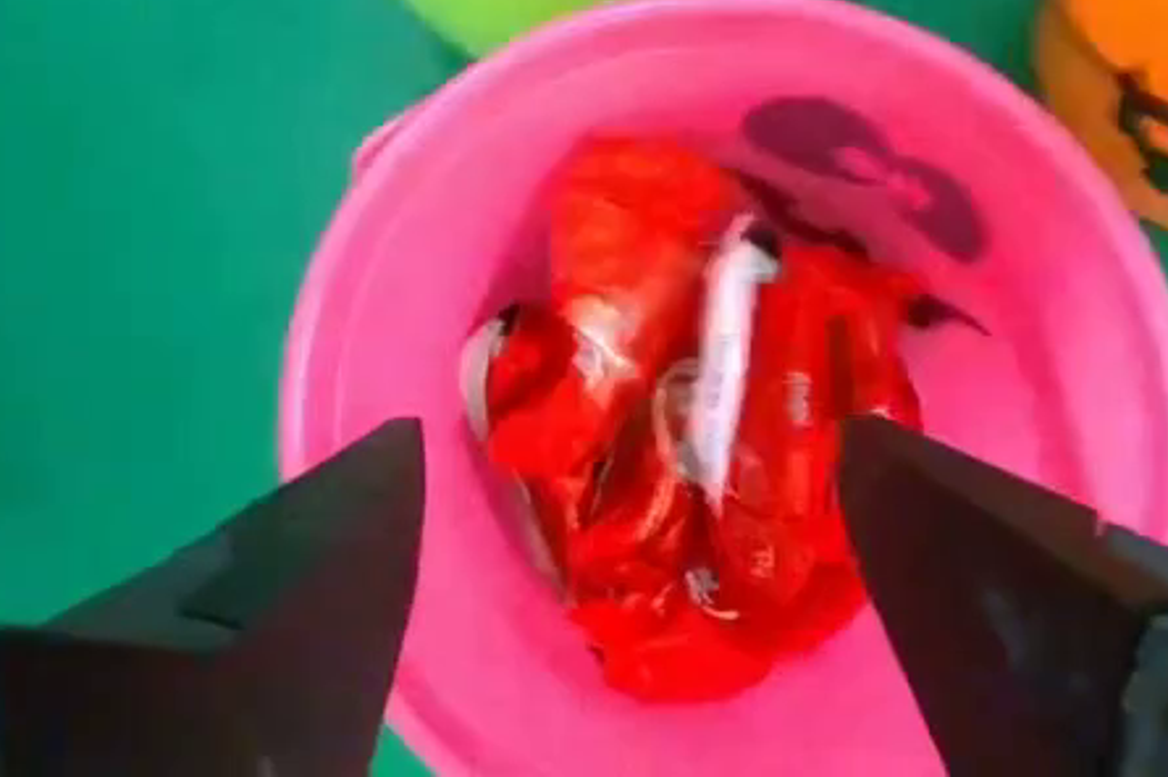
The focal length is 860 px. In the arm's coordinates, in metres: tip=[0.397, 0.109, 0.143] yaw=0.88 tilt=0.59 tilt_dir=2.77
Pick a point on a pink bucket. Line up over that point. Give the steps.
Pink bucket: pixel (746, 332)
Going straight down, the gripper lands at: (696, 466)
Offset right in the picture: about 0.013 m
Offset up in the picture: about 0.030 m
Picture right, in the arm's axes = (cos(yaw), sin(yaw)) = (cos(0.88), sin(0.88)) = (0.637, 0.771)
Picture up, in the arm's axes = (-sin(yaw), cos(yaw)) = (-0.771, 0.637)
Move = offset right * picture right + offset up * picture up = 0.013 * (0.637, 0.771) + 0.030 * (-0.771, 0.637) = (-0.015, 0.029) m
Goal = tip + move = (0.397, 0.109) + (-0.015, 0.029) = (0.382, 0.138) m
Length of the move = sqrt((-0.015)^2 + 0.029^2) = 0.033 m
Lined up before the move (within 0.02 m)? 0.033 >= 0.02, so no
